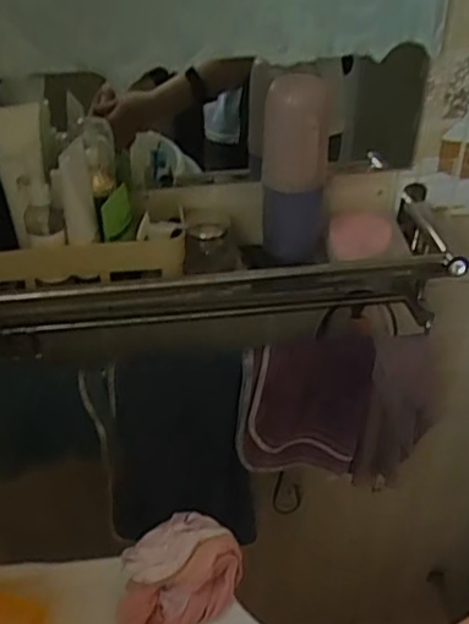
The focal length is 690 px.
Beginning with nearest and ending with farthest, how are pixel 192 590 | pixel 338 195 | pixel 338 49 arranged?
pixel 192 590 < pixel 338 49 < pixel 338 195

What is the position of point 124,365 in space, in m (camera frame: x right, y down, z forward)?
(-0.140, 0.068, 0.869)

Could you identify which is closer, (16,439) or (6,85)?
(6,85)

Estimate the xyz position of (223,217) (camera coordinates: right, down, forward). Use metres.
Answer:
(-0.013, -0.112, 0.836)

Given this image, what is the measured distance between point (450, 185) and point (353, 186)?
0.428 ft

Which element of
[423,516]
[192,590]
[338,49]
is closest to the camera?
[192,590]

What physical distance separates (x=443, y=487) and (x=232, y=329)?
53.7cm

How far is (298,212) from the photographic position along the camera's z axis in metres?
0.803

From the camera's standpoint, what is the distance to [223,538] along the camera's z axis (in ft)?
2.101

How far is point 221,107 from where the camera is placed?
1361 mm

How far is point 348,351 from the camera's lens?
0.834 metres

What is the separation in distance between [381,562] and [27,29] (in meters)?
1.032

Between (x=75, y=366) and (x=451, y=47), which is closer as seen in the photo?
(x=451, y=47)

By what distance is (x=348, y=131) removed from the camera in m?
0.897

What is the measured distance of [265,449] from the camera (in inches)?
34.17

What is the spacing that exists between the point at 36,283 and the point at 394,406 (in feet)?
1.475

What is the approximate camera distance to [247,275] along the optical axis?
738 millimetres

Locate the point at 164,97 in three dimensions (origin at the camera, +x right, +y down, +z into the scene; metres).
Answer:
(-0.123, -0.373, 1.243)

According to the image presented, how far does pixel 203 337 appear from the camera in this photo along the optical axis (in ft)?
2.857

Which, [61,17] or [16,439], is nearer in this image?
[61,17]

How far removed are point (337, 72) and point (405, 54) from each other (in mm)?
73

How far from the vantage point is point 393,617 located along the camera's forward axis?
1.337 metres

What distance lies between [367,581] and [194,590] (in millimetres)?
738
